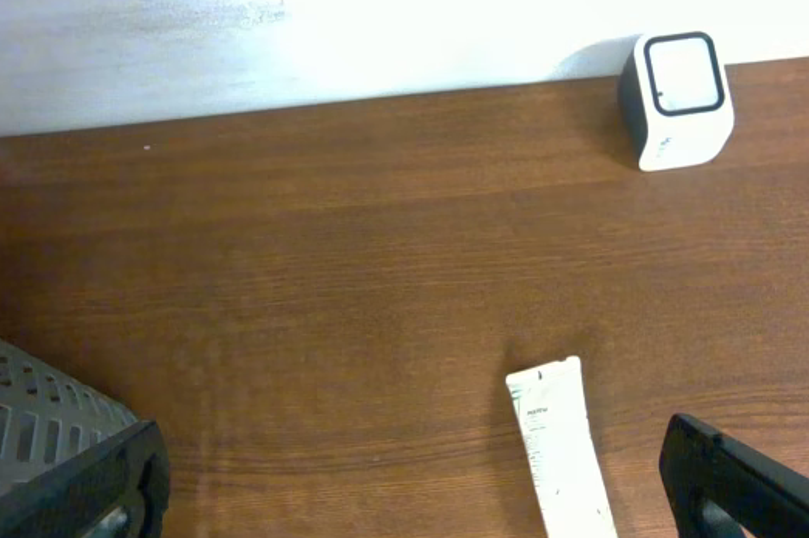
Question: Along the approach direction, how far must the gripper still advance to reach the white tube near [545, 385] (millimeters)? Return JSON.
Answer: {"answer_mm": 283}

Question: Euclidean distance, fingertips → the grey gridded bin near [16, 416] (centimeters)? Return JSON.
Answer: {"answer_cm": 29.7}

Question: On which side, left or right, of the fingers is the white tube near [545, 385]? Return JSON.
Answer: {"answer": "right"}

